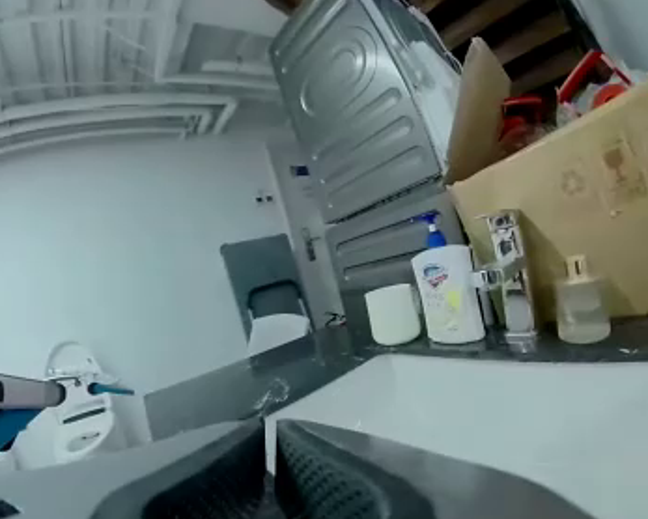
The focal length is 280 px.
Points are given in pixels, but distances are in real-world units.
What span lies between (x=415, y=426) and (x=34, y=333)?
2.341 m

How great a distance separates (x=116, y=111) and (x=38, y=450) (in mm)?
2659

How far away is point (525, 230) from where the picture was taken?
388 mm

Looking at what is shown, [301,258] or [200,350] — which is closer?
[200,350]

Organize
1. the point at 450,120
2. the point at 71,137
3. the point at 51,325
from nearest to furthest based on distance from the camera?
the point at 450,120 → the point at 51,325 → the point at 71,137

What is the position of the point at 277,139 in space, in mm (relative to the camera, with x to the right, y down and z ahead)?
(-489, -1359, 3030)

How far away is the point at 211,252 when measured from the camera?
2.268 metres

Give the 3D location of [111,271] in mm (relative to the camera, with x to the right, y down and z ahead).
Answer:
(-1569, 71, 1726)

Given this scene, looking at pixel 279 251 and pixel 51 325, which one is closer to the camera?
pixel 51 325

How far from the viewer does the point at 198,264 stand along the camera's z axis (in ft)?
7.136

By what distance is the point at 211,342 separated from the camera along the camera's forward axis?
210.1 cm

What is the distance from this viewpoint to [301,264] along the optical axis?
2842 millimetres

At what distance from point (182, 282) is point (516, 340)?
7.188 feet

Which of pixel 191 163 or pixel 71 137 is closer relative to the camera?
pixel 71 137

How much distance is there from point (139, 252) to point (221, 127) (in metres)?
1.423

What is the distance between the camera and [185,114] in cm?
209.8

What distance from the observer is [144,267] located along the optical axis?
1893mm

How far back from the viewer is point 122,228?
6.051ft

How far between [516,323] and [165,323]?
216.6 centimetres

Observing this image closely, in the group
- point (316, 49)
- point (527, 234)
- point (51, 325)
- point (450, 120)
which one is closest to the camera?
point (527, 234)

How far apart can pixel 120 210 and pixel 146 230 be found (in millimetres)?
274

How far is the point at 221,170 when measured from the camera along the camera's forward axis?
8.227 feet

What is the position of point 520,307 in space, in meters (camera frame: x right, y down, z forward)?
(0.277, 0.062, 0.368)
